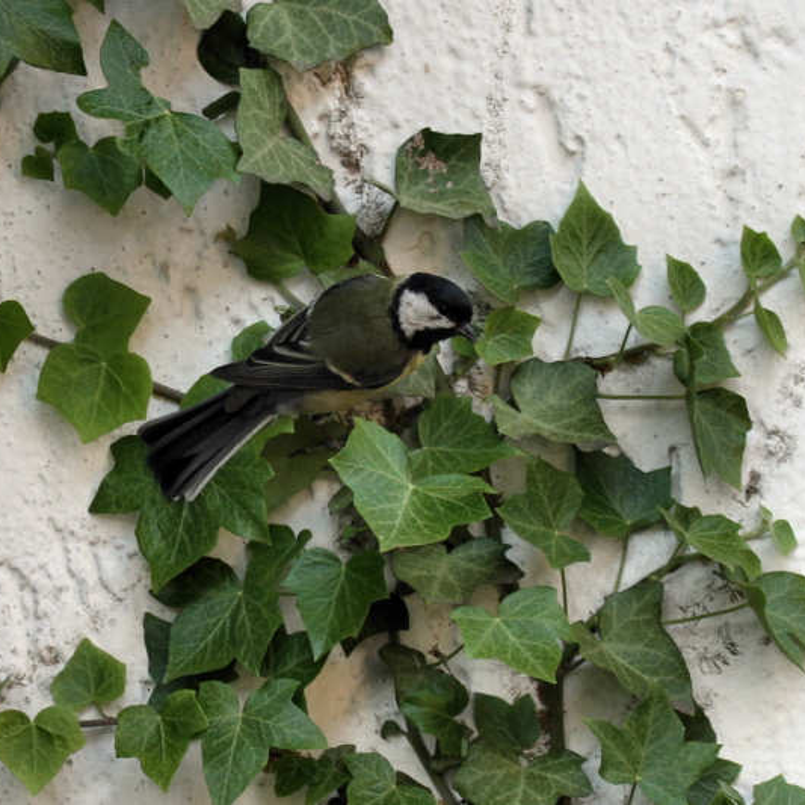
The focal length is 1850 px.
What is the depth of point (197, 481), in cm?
68.7
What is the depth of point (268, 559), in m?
0.692
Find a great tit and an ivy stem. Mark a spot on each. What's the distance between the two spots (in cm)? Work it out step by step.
Great tit: at (308, 370), depth: about 68.4 cm
Ivy stem: at (706, 615), depth: about 68.7 cm
Offset in the image plane: about 17.3 cm
Depth offset = 68.7 - 68.4 = 0.3 cm
Straight-line distance = sqrt(offset in the image plane^2 + depth offset^2) = sqrt(17.3^2 + 0.3^2) = 17.3 cm
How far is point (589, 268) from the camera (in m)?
0.711
